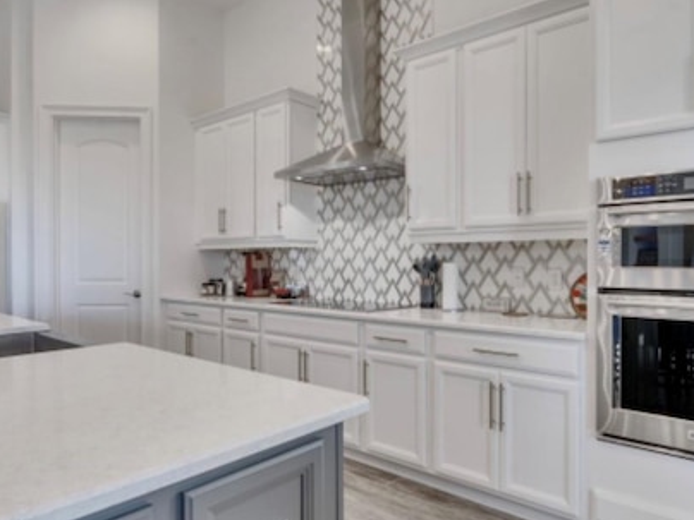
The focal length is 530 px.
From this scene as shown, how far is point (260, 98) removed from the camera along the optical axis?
408 centimetres

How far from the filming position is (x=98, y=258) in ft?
15.2

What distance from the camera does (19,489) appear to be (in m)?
0.74

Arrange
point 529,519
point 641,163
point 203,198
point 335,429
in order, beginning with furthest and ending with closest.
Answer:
point 203,198, point 529,519, point 641,163, point 335,429

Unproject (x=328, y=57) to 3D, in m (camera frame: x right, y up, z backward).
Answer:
(-0.13, 1.59, -4.11)

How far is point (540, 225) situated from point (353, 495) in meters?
1.70

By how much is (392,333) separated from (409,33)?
6.82 feet

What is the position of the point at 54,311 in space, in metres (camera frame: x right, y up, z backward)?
(-2.45, -0.43, -4.53)

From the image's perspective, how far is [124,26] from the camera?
14.8ft

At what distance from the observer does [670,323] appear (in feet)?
6.38

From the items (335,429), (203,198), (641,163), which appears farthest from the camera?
(203,198)

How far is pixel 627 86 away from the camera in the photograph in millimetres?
2041

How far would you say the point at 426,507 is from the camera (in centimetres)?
262

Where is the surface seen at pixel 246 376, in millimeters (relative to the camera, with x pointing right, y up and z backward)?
(-261, -307, -1397)

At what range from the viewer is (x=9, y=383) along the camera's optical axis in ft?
4.43

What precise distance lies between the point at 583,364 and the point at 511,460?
0.59 meters

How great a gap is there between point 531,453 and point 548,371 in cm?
39

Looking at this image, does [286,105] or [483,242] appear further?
[286,105]

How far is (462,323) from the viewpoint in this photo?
258cm

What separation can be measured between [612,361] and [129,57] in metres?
4.33

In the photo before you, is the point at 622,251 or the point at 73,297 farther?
the point at 73,297

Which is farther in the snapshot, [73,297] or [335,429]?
[73,297]

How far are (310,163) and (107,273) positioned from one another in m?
2.27
